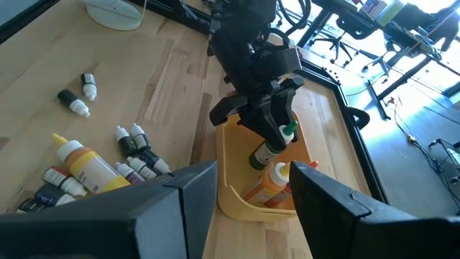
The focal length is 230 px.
distance, fingertips to the orange tray near (238, 140) (cm) = 33
fingertip centering move for the yellow-tipped dropper bottle near (90, 169) (cm) = left 18 / down 8
the green bottle near (266, 153) left/right of gripper = right
